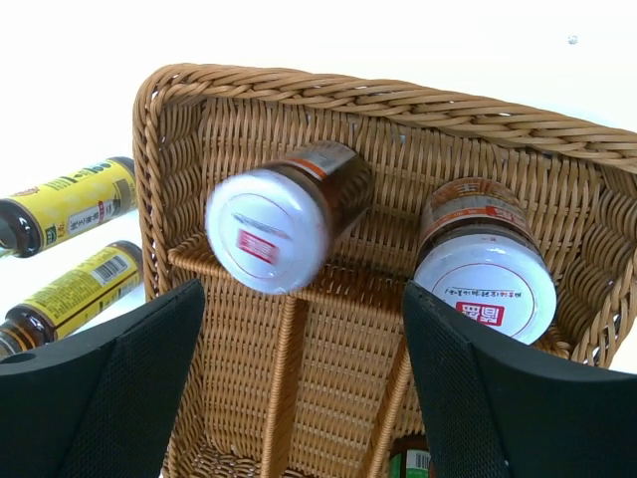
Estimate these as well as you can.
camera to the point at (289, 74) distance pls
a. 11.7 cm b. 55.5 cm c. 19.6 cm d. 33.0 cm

c

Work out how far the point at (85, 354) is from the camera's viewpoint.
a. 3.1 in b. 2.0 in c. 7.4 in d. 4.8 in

a

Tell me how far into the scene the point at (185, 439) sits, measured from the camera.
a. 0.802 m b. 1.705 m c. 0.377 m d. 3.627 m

c

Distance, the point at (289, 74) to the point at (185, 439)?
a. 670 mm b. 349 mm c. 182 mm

b

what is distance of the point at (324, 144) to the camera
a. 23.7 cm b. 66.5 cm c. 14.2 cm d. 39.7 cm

a

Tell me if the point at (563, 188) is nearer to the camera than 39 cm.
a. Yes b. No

a

